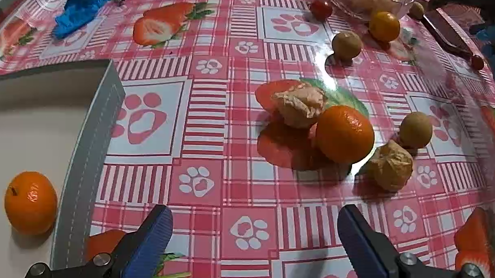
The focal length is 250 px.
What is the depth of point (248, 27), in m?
0.215
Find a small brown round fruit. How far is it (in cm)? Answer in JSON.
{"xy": [415, 130], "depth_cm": 14.2}
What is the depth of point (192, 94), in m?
0.165
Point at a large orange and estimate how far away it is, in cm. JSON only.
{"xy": [344, 134], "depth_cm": 12.5}
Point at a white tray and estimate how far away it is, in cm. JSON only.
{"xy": [97, 126], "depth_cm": 12.2}
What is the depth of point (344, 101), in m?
0.173
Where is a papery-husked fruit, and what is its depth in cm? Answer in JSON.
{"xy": [298, 104], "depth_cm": 13.9}
